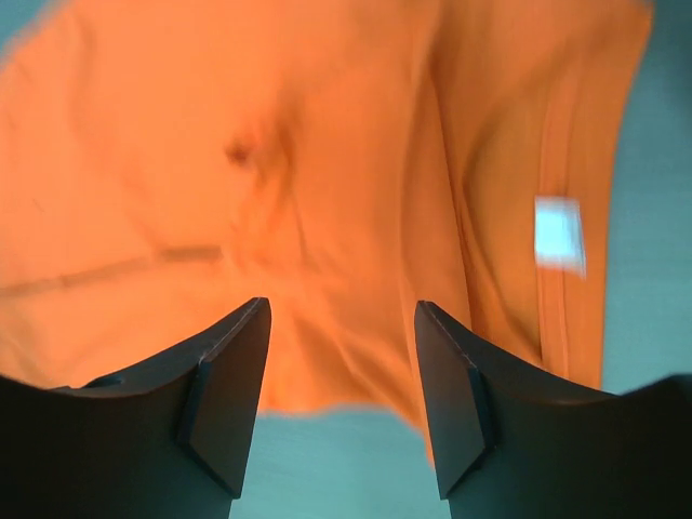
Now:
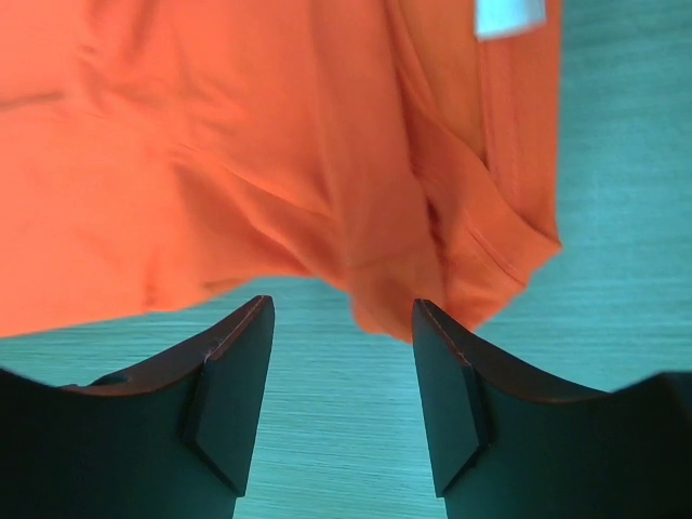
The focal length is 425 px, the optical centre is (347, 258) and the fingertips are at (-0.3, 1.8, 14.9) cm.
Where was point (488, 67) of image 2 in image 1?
[544, 287]
